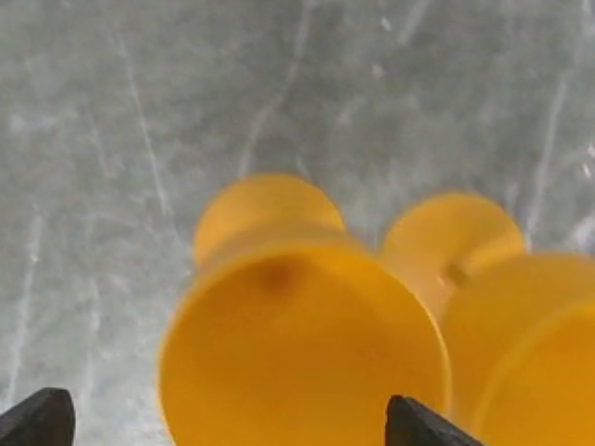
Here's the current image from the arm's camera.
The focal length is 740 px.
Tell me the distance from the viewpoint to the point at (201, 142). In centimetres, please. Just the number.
34.8
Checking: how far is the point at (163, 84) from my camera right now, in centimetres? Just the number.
34.1
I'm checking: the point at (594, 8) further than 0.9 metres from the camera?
no
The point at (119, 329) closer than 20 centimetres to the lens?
no
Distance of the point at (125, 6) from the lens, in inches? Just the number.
13.1
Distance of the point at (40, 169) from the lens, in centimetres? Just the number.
34.3
